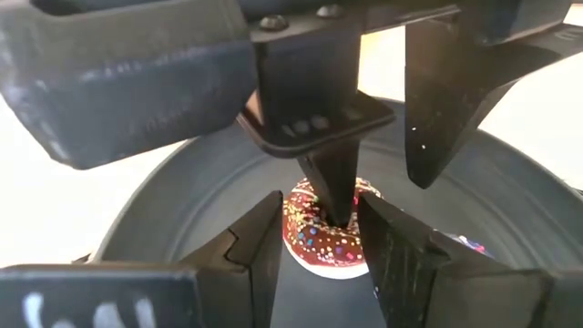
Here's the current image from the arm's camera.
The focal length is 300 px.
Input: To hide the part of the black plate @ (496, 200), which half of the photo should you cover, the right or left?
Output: Right
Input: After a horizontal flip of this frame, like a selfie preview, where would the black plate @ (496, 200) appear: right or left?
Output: Left
